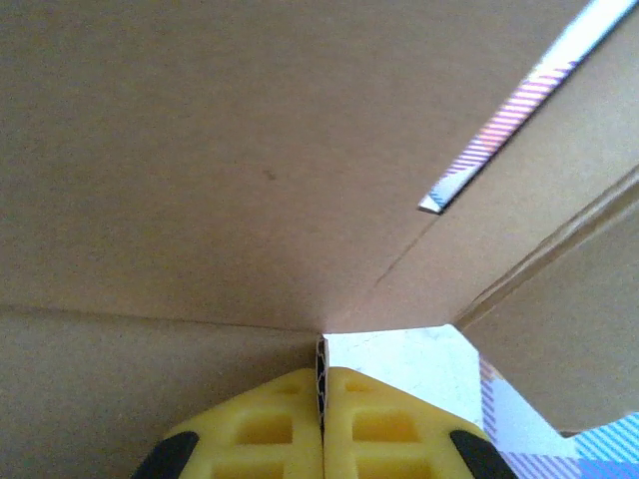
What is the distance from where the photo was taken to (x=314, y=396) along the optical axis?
7.6 centimetres

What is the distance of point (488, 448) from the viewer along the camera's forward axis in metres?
0.059

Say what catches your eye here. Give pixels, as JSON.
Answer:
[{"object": "paper box", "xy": [201, 180]}]

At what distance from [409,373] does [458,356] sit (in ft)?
0.374

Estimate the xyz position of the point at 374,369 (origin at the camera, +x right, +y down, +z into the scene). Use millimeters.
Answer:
(50, 107, 324)

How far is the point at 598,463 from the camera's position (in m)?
0.427

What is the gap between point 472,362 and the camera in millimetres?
469

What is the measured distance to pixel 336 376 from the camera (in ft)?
0.277

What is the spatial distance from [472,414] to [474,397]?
2.0 centimetres

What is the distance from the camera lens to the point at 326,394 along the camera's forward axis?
7.3cm

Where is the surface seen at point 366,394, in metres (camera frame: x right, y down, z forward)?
(0.010, 0.030, 0.076)

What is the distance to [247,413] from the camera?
0.233ft

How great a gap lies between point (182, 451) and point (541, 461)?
21.43 inches

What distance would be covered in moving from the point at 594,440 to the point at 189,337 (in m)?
0.528

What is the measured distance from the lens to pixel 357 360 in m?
0.310
